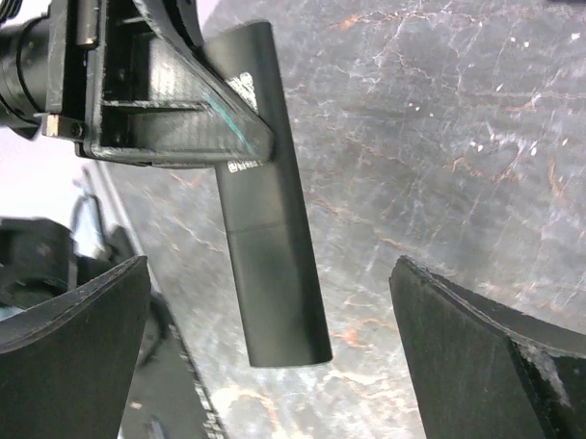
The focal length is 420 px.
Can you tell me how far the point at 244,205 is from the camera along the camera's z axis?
7.20 inches

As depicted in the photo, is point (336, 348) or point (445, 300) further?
point (336, 348)

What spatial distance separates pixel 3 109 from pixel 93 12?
3.55 inches

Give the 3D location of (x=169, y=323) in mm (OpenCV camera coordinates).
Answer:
(-127, 107, 420)

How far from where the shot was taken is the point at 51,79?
0.599 ft

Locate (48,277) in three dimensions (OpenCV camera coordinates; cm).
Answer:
(-22.6, 5.4, 37.3)

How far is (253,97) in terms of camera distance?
0.588 feet

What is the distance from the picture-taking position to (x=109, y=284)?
0.11 m

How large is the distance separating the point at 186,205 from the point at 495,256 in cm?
32.6

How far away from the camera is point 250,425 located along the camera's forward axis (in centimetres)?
32.0

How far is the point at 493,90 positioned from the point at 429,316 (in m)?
0.22

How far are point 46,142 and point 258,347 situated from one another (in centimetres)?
62.2

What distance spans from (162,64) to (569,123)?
0.745ft

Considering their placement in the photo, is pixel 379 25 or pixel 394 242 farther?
pixel 379 25

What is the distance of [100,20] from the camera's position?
181 millimetres

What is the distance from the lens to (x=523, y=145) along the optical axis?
0.26m

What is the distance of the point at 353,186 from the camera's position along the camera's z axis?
32.8 cm

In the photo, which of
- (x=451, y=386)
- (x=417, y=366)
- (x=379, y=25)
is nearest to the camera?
(x=451, y=386)

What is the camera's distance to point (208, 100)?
0.18 metres

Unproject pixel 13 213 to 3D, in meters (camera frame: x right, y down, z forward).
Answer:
(-0.461, -0.010, 0.664)

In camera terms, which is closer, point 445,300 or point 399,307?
point 445,300

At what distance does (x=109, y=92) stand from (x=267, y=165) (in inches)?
3.12

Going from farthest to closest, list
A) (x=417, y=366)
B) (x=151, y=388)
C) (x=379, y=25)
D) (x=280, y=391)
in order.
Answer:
(x=151, y=388)
(x=379, y=25)
(x=280, y=391)
(x=417, y=366)
